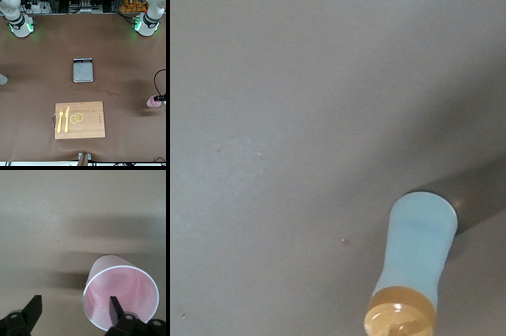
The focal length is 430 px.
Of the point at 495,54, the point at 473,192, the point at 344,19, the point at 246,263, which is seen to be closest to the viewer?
the point at 495,54

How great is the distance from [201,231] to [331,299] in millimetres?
182

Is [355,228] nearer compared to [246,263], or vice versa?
[355,228]

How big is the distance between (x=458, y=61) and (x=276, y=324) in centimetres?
42.4

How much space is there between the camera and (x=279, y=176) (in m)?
0.480

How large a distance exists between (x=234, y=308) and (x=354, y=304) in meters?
0.180

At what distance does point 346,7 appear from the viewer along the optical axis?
381 mm

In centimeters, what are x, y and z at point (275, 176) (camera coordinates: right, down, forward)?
(-6.7, 1.0, 48.1)

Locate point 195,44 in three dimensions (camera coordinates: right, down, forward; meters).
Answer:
(-0.135, -0.118, 0.440)

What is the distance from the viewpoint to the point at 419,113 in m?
0.401

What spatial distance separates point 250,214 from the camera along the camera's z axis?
0.516 meters

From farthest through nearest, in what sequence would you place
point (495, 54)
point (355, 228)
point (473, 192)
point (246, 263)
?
point (246, 263), point (355, 228), point (473, 192), point (495, 54)

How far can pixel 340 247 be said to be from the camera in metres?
0.499

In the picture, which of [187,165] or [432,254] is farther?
[187,165]

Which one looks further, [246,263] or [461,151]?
[246,263]

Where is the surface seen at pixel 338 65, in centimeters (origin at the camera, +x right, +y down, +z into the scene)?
(0.2, -9.3, 40.5)

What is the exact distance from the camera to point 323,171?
46.0cm

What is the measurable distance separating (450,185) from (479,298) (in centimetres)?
15.1

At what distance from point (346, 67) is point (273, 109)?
91 mm

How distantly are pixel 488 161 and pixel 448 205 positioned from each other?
0.201ft

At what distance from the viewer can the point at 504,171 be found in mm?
400

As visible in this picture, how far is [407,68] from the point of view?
1.270 ft

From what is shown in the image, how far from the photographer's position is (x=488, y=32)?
35.3cm
